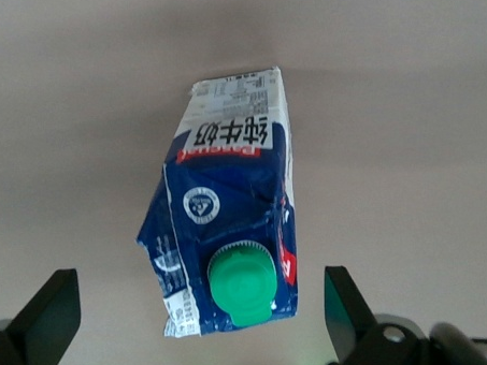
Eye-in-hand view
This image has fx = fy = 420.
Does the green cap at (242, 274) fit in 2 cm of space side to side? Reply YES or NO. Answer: NO
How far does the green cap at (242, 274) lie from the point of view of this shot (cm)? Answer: 19
